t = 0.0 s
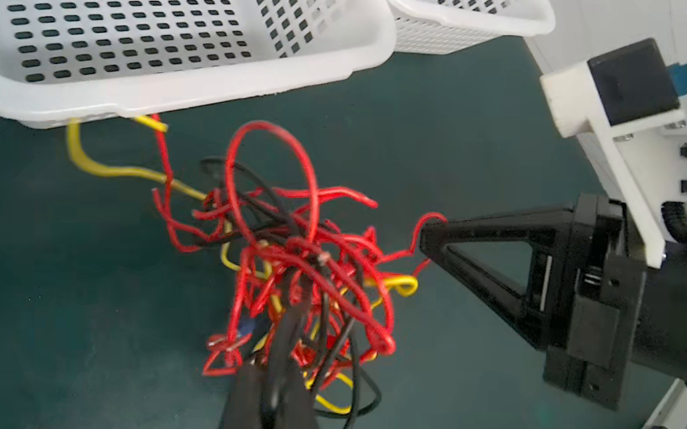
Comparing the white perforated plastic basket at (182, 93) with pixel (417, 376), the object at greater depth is pixel (417, 376).
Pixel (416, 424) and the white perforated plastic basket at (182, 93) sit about 27.8 centimetres from each other.
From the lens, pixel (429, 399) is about 36.9 centimetres away.
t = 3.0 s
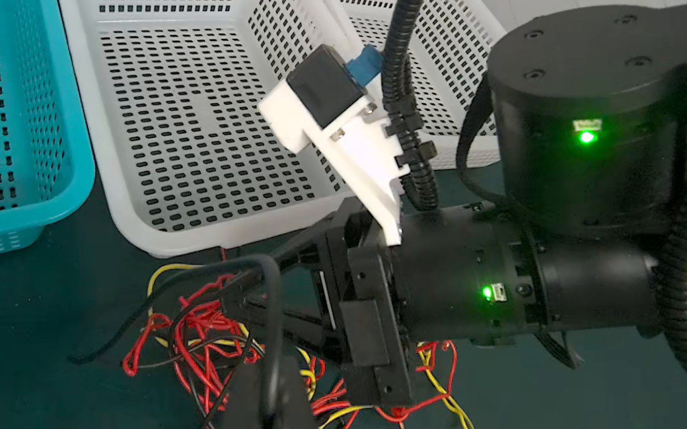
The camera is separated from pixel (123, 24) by 45.1 centimetres.
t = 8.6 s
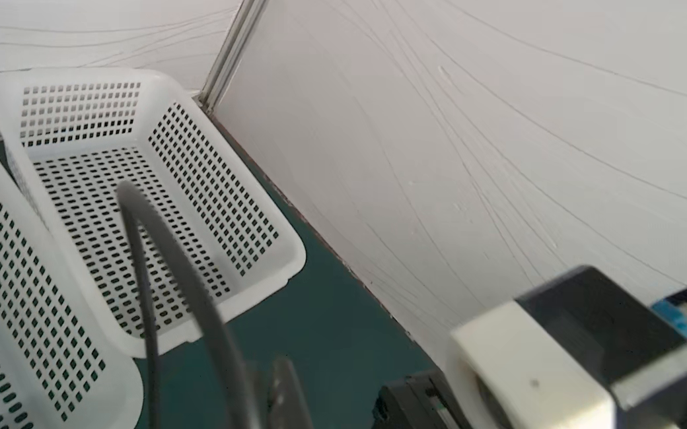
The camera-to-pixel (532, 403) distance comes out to 11.8 centimetres.
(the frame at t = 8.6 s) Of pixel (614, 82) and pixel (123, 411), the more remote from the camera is pixel (614, 82).
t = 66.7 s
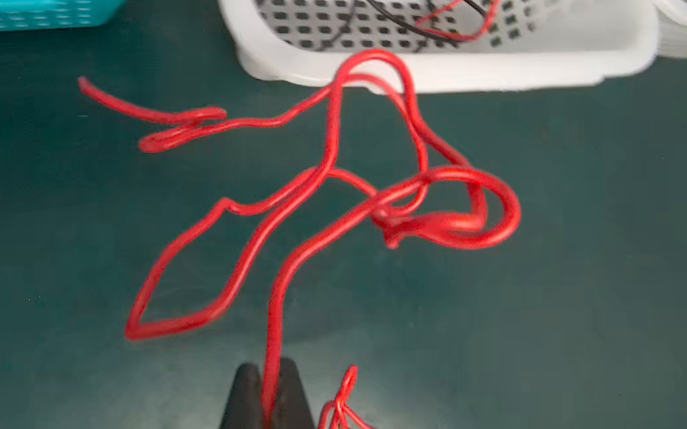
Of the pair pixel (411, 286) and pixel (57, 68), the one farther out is pixel (411, 286).
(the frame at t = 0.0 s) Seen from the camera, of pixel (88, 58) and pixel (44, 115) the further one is pixel (88, 58).
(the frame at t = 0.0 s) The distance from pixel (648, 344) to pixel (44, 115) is 26.7 centimetres.
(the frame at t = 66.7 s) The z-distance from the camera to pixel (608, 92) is 43.0 centimetres.
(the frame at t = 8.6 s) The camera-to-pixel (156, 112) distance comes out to 60.9 centimetres.
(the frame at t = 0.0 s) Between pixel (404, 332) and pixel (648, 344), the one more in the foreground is pixel (648, 344).
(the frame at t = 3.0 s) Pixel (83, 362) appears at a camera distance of 30.5 centimetres.
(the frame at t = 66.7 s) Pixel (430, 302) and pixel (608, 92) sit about 25.8 centimetres from each other.
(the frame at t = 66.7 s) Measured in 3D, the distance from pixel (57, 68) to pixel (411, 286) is 25.2 centimetres.
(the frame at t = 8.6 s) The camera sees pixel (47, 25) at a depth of 44.7 centimetres.
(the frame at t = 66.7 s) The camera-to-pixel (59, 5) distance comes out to 14.0 centimetres.
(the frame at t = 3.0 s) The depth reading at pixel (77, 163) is 25.6 centimetres.
